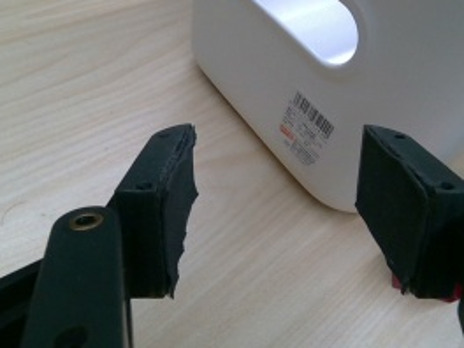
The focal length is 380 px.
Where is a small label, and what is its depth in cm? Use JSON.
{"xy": [306, 129], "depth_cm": 17.8}
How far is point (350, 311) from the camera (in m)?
0.181
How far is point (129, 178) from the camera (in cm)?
7.8
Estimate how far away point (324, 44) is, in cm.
29.0
